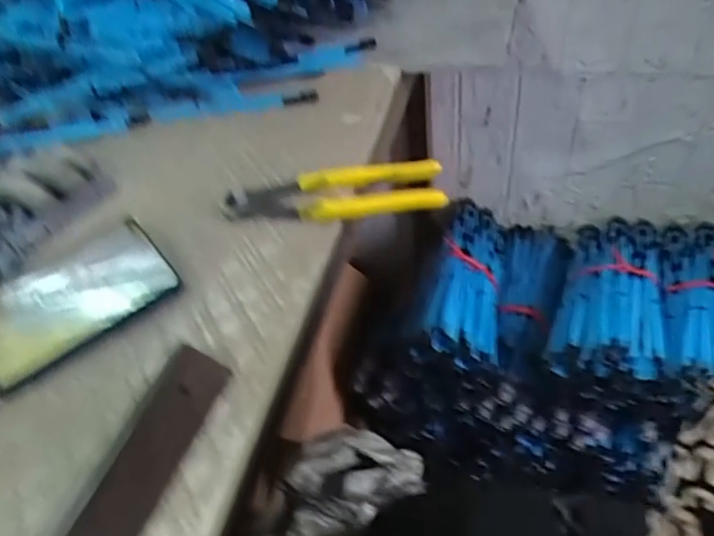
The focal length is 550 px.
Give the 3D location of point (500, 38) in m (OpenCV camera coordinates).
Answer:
(0.152, -0.244, 0.585)

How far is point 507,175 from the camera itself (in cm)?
85.6

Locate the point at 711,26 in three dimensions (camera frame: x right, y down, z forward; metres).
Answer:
(0.396, -0.270, 0.615)

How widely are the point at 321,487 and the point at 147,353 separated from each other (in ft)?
1.98

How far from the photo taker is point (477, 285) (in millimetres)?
765

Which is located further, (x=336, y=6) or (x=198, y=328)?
(x=336, y=6)

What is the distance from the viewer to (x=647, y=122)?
28.18 inches

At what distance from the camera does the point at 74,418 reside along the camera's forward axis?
31.6cm

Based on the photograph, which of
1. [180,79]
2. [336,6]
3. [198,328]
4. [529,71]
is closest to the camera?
[198,328]

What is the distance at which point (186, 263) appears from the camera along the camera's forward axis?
0.39m

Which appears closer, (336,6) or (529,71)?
(336,6)

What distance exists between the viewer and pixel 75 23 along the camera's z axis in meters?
0.50

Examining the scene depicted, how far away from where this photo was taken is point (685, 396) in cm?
62.8

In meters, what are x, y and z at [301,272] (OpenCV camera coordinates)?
(-0.038, 0.003, 0.382)

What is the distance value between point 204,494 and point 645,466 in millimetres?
675

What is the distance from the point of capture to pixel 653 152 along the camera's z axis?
0.74m

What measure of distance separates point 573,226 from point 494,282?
18.8 centimetres

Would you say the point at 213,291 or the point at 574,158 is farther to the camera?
the point at 574,158

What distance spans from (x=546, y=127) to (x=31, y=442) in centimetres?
69.8

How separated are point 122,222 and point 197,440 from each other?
205 millimetres

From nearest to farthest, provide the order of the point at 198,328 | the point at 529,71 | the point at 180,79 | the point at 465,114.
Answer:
the point at 198,328 < the point at 180,79 < the point at 529,71 < the point at 465,114

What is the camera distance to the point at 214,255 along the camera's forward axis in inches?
15.62

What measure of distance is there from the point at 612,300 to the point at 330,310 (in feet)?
1.21
